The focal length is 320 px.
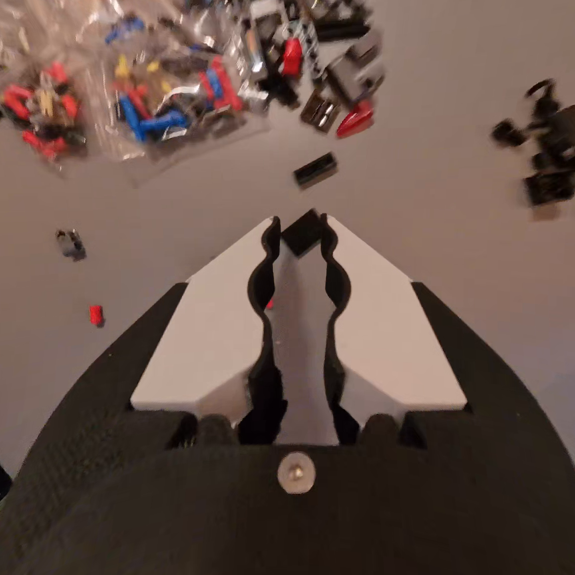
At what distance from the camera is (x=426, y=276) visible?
0.173 meters

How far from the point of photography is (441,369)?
0.071m

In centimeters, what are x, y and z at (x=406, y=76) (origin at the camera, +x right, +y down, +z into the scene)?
(6.6, -11.6, 16.0)

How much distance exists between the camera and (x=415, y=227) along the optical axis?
0.559ft

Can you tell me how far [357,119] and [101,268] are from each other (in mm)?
165

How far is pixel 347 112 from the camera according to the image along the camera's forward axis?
166mm

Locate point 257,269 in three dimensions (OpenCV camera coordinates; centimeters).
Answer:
(-0.9, -0.7, 9.9)

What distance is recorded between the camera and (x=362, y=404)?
0.239 ft

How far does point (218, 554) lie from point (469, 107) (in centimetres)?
20.5

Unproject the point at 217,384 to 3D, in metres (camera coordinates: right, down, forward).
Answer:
(-0.014, 0.019, 0.070)

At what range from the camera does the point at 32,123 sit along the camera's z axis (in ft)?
0.562

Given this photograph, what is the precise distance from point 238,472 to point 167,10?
0.214 metres

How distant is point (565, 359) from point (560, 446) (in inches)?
5.99

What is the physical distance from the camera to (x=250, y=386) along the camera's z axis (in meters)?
0.073

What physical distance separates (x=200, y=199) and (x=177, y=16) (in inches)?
3.81

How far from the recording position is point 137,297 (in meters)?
0.188

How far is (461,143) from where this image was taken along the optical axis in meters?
0.162

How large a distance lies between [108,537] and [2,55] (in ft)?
0.787

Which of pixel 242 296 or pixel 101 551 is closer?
pixel 101 551
